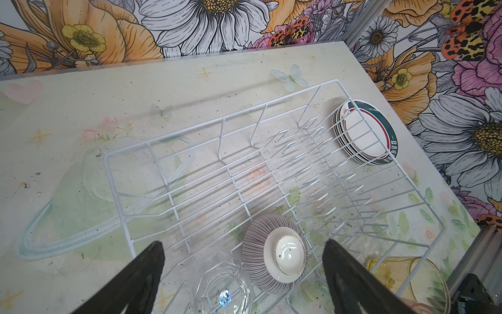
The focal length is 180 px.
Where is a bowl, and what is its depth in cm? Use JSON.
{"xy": [274, 244], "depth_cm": 26.0}
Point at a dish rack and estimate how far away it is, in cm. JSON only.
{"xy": [263, 159], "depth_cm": 39.6}
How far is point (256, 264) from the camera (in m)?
0.260
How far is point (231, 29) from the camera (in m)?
0.463
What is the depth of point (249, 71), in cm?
48.4
